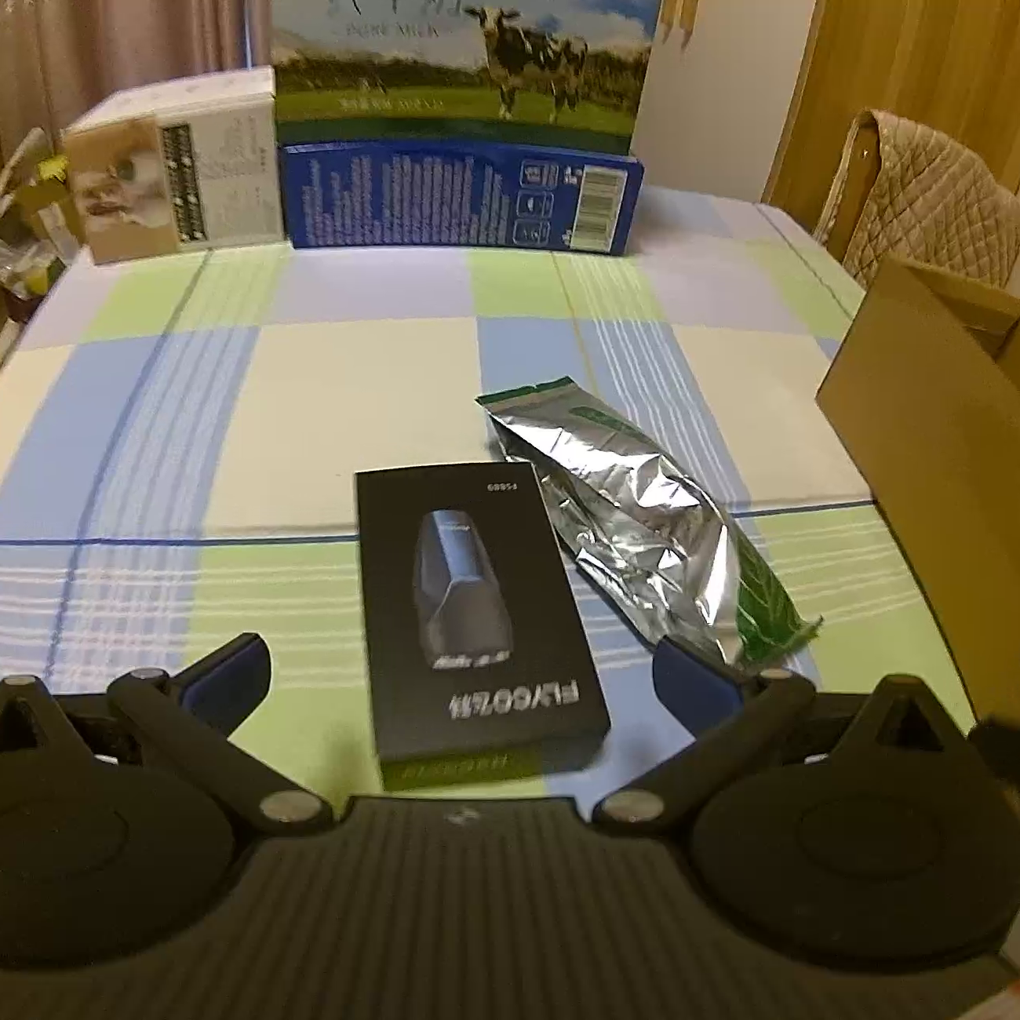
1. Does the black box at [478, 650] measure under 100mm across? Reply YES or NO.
YES
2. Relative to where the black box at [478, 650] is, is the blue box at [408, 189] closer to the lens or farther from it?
Farther
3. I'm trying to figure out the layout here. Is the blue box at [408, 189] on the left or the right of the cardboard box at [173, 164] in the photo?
Right
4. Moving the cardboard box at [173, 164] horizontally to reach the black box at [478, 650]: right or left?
Right
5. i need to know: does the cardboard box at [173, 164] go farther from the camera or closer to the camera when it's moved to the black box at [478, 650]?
Closer
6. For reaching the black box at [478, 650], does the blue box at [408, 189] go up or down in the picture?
Down
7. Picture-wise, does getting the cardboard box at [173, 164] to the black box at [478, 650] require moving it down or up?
Down
